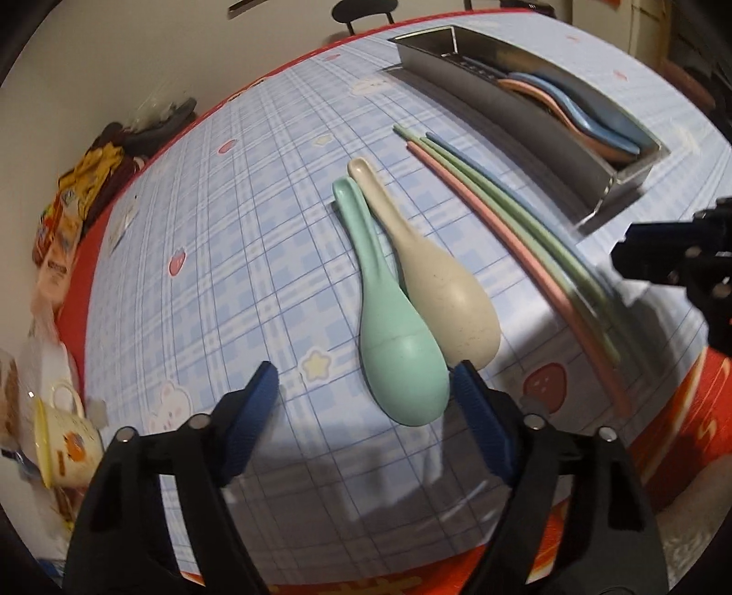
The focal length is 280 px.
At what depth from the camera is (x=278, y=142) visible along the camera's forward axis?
242 millimetres

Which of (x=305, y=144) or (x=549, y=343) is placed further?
(x=305, y=144)

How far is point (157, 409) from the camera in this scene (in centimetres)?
16.4

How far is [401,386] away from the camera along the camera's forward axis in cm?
11.5

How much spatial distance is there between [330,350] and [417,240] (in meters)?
0.07

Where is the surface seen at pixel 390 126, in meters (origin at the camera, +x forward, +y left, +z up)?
(0.207, -0.020, 0.141)

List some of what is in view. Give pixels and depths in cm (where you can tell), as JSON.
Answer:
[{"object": "metal tray", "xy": [525, 109], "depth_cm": 13.4}, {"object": "beige spoon", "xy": [446, 298], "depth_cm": 12.4}, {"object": "yellow mug", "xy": [60, 439]}, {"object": "green spoon", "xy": [403, 366], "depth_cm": 11.6}]

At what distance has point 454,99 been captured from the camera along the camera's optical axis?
20.4 cm

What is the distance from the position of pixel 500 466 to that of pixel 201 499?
7.5 centimetres

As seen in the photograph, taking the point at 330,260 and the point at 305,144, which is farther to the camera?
the point at 305,144

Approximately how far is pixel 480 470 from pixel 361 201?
0.16 metres

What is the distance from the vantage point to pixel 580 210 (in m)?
0.14

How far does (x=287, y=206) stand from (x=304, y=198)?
0.01 metres

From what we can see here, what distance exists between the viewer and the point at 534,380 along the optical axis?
11.2 centimetres

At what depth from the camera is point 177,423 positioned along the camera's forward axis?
6.09 inches

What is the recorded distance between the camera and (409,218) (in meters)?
0.17

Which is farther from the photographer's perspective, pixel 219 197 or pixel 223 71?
pixel 223 71

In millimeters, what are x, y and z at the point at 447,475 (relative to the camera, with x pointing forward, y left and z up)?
(107, -38, -84)
